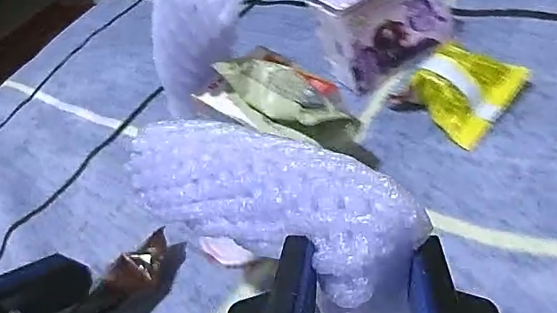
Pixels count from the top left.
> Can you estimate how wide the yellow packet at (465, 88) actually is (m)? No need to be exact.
roughly 0.04m
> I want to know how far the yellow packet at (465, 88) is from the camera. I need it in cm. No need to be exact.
Depth: 25cm.
